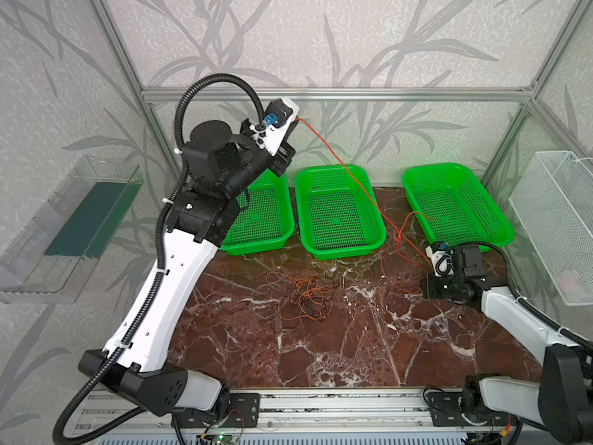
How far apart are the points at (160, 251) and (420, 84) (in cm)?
88.2
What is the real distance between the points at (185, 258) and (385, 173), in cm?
95.0
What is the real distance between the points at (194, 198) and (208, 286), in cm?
58.7
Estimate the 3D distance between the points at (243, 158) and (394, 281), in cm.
66.3
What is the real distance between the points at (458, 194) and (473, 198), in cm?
7.1
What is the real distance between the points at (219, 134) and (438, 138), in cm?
90.7
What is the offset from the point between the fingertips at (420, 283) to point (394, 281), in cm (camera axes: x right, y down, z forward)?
-5.7, 0.9, 7.4
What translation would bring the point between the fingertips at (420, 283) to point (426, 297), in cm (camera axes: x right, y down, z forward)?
-1.8, 1.2, -10.4
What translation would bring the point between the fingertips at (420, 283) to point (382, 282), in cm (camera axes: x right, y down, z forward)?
-9.6, 1.2, 7.3
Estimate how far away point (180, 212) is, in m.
0.452
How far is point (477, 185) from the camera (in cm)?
112.6
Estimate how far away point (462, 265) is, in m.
0.722
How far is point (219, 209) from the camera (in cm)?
45.6
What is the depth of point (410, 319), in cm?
90.3
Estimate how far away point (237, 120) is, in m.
1.060
